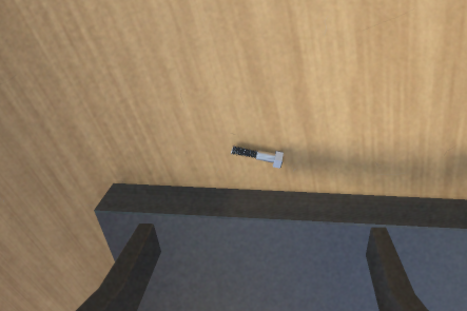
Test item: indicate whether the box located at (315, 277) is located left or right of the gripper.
Right, I think.
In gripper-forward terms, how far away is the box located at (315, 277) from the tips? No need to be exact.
Roughly 0.03 metres ahead of the tips.
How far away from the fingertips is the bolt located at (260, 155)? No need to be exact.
It measures 0.05 metres.
